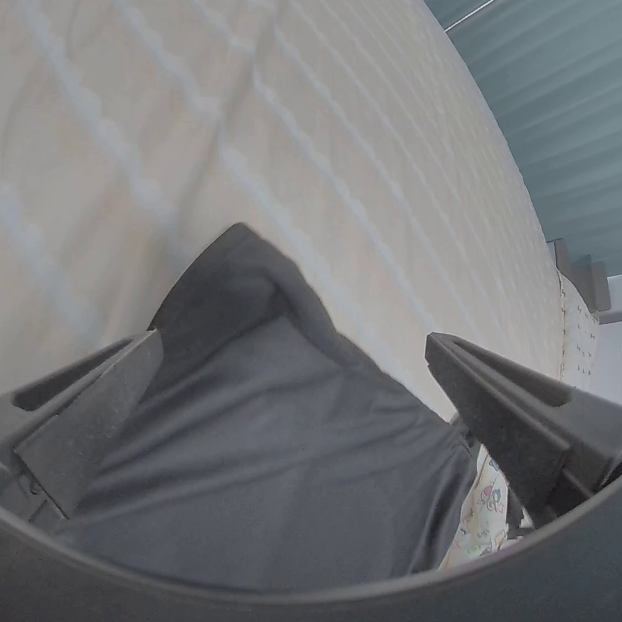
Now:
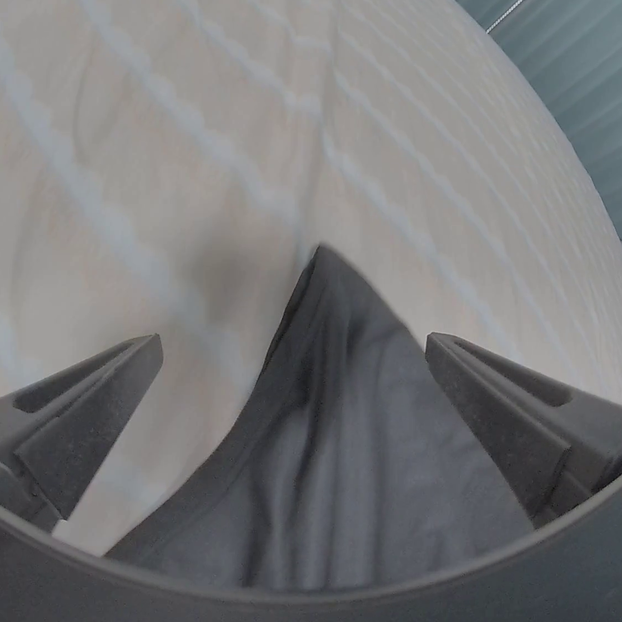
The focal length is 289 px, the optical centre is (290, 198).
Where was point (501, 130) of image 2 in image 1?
[426, 106]
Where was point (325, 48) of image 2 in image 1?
[271, 8]
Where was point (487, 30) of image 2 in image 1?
[446, 27]
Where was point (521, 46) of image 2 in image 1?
[476, 48]
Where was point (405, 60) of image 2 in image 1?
[344, 32]
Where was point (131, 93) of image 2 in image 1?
[113, 17]
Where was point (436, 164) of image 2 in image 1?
[349, 112]
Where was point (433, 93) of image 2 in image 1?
[363, 62]
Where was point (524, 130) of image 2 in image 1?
[452, 114]
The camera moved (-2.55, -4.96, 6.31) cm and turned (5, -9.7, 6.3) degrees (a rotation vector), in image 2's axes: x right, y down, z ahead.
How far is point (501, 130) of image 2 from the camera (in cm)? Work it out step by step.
In image 1: (426, 106)
Lens distortion: too large to triangulate
Depth by eye ≈ 39.0 cm
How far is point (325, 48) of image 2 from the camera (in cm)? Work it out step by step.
In image 1: (271, 8)
Lens distortion: too large to triangulate
Depth by eye ≈ 25.7 cm
